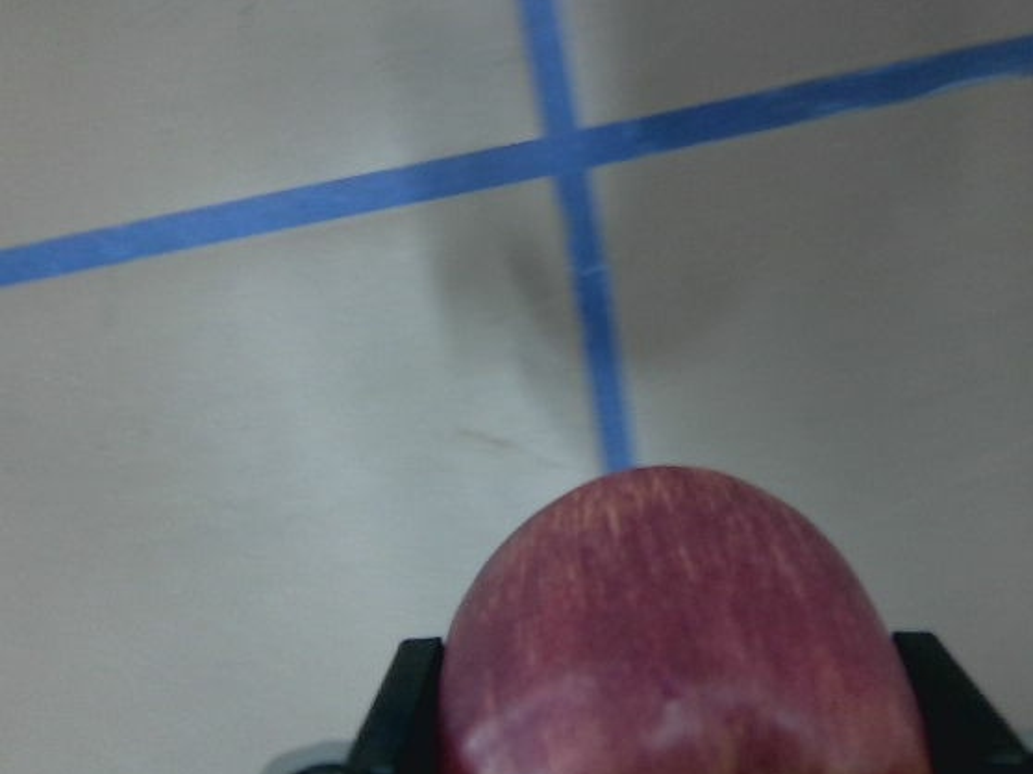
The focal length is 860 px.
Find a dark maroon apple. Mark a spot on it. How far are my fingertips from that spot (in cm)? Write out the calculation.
Where the fingertips would meet: at (664, 665), depth ≈ 16.0 cm
Dark maroon apple: at (669, 639), depth ≈ 12.2 cm
Ahead = object depth - fingertip depth = 12.2 - 16.0 = -3.8 cm
Right of the fingertips ≈ -0.2 cm
Down from the fingertips ≈ -1.7 cm
Straight-line distance = √(ahead² + right² + down²) = √((-3.8)² + (-0.2)² + (-1.7)²) = 4.2 cm
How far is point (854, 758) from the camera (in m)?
0.12
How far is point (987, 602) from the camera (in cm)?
28.8
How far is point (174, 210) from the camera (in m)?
0.24
